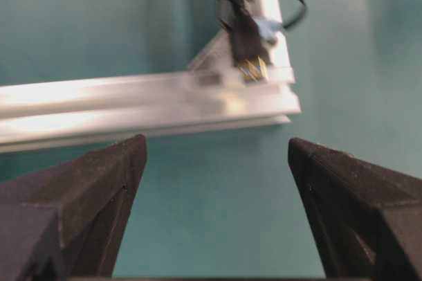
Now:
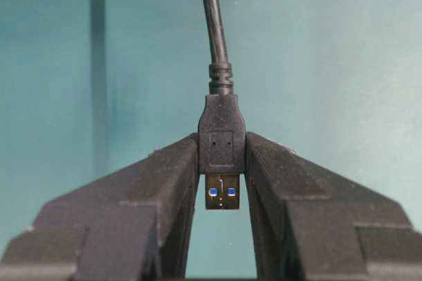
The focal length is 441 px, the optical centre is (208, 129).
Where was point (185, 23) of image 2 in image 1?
[225, 169]
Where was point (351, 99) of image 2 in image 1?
hidden
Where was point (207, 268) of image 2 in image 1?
out of view
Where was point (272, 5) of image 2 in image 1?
hidden
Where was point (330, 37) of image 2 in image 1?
hidden
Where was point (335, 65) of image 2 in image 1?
hidden
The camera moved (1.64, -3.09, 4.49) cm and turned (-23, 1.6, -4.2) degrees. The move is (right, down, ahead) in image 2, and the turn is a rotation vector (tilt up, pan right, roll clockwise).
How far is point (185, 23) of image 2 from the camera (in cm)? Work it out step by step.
In image 1: (225, 169)
Lens distortion: small
Corrected for the turn = (225, 169) rotated by (23, -1.6, 4.2) degrees = (217, -12)
Parallax in y = -12 − 23 = -35 px
Pixels from centre = -12 − 129 = -141 px
Depth = (focal length × move down − pixels from centre × move ahead) / parallax = (441 × (-3.09) − (-141) × 4.49) / (-35) = (-1362.69 − (-633.09)) / (-35) = -729.6 / (-35) = 20.8 cm
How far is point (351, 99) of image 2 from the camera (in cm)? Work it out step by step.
In image 1: hidden, so can't triangulate
Depth ≈ 23.3 cm
